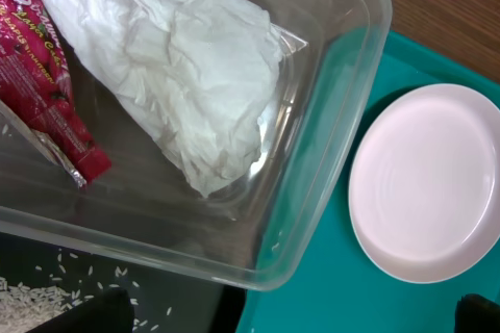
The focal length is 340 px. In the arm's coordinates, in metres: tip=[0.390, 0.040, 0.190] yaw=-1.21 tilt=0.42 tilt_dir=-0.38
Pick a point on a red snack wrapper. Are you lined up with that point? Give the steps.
Red snack wrapper: pixel (14, 59)
Going straight down, the gripper lands at: (227, 193)
Gap right in the image ≈ -0.123 m
Gap up in the image ≈ 0.090 m
Image right, in the arm's axes = (cos(yaw), sin(yaw)) = (cos(-1.21), sin(-1.21)) = (0.353, -0.936)
Image up, in the arm's axes = (-sin(yaw), cos(yaw)) = (0.936, 0.353)
Move = gap right × image right + gap up × image up = -0.123 × (0.353, -0.936) + 0.090 × (0.936, 0.353) = (0.041, 0.147) m
Target = tip + move = (0.390, 0.040) + (0.041, 0.147) = (0.431, 0.187) m
Distance to move = √(0.041² + 0.147²) = 0.153 m
Lined up (within 0.02 m)? 0.153 ≥ 0.02, so no
